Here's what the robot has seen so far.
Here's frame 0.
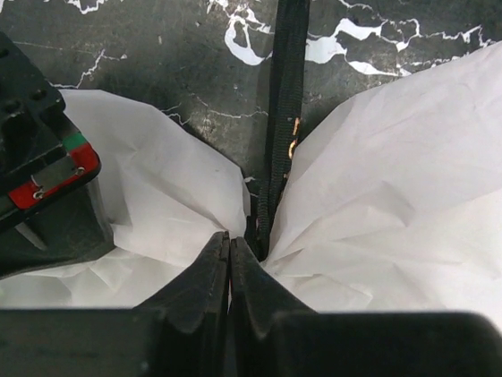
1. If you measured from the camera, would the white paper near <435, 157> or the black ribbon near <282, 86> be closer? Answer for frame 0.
The white paper.
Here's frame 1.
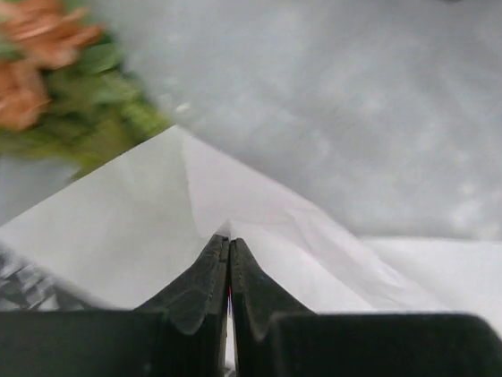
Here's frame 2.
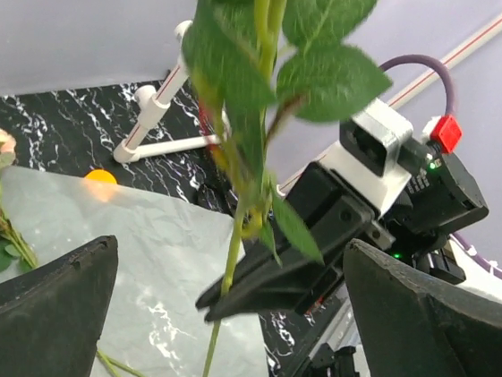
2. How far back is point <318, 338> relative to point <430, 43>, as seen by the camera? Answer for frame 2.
12.1 cm.
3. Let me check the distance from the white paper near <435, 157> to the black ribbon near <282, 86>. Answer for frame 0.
8.0 cm.
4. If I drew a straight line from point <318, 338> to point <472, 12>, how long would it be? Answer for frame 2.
71.5 cm.
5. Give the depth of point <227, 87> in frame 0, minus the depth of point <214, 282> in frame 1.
7.5 cm.
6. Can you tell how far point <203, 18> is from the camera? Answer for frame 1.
27.2 cm.
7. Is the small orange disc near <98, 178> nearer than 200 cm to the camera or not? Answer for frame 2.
Yes.
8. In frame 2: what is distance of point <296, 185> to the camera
27.8 cm.
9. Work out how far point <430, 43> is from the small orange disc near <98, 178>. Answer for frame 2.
66.8 cm.
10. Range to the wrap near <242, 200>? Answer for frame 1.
29.3 cm.
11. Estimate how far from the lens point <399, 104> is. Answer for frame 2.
80.8 cm.
